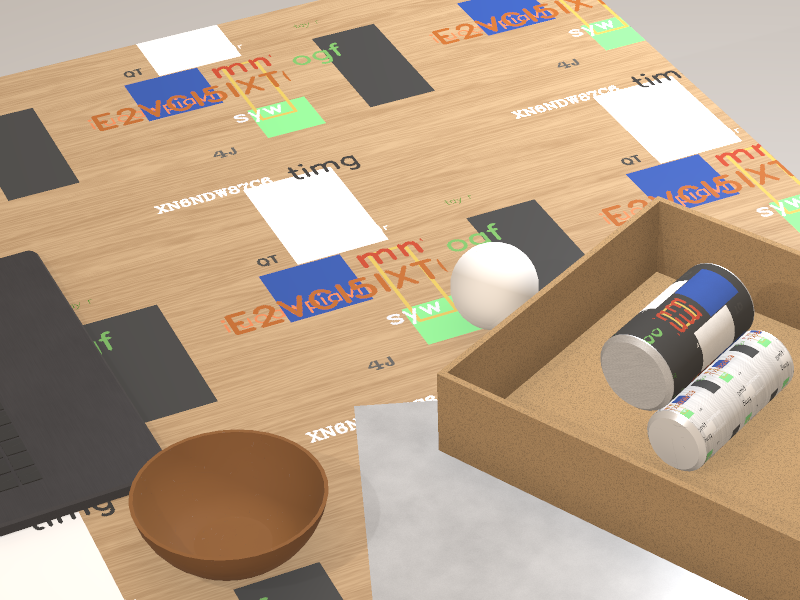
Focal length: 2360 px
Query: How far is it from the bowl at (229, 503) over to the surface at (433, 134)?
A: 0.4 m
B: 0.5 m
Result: B
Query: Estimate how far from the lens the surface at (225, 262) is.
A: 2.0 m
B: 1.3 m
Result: A
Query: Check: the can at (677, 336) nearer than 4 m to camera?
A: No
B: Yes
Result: B
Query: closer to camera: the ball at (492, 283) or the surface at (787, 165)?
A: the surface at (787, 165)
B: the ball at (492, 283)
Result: B
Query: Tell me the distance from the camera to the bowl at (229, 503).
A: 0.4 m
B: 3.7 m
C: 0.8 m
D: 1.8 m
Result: D
